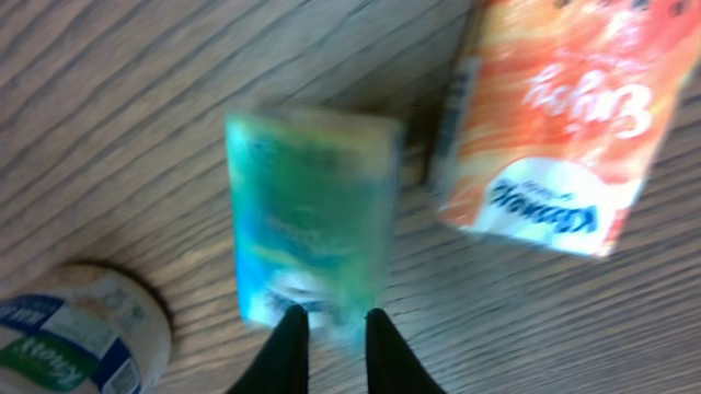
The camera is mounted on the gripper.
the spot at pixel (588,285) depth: 138 millimetres
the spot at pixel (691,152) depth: 120 millimetres
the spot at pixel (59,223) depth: 146 millimetres
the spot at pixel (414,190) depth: 131 millimetres
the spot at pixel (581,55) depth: 88 millimetres
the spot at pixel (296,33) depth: 117 millimetres
